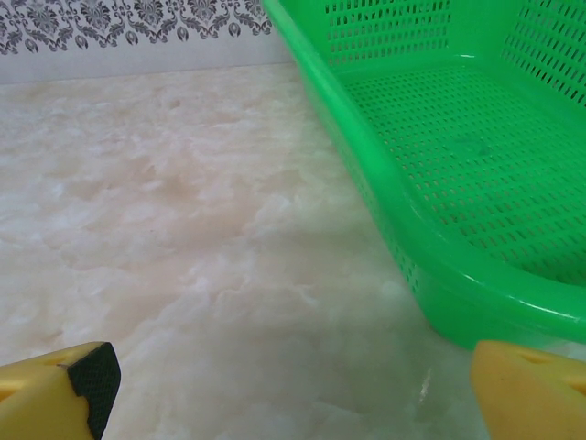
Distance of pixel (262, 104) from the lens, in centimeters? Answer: 36.3
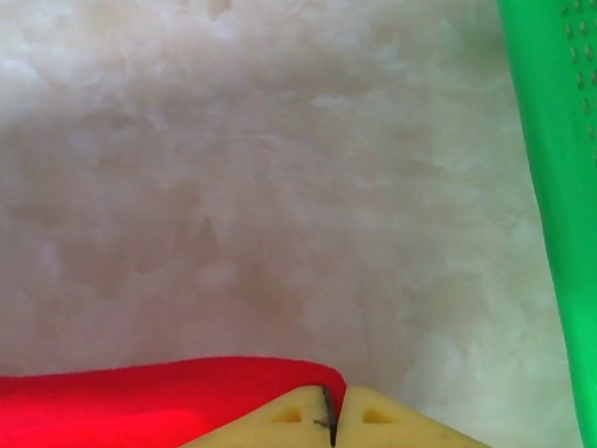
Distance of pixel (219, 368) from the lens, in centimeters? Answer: 23.4
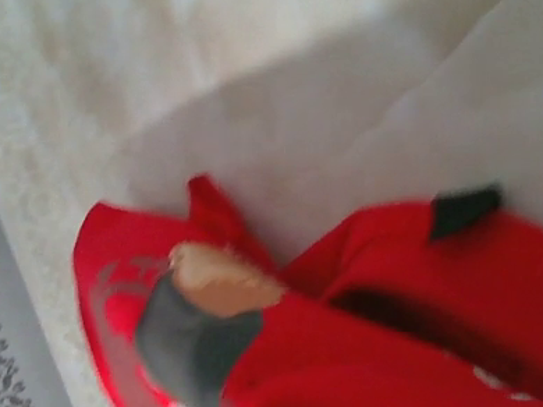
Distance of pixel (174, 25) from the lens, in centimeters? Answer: 20.3
